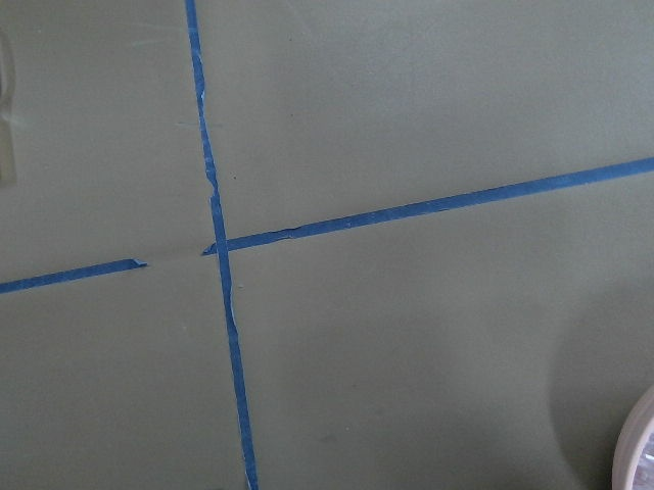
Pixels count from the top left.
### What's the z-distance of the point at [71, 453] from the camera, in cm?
43.1 cm or so.

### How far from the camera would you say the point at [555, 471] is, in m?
Roughly 0.349 m from the viewpoint.

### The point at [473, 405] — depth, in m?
Roughly 0.364 m.

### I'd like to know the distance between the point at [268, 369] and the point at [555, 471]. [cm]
My estimate is 23.3 cm.

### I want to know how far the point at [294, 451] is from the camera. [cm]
Depth: 39.0 cm.

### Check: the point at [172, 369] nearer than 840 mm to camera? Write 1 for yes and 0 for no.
1

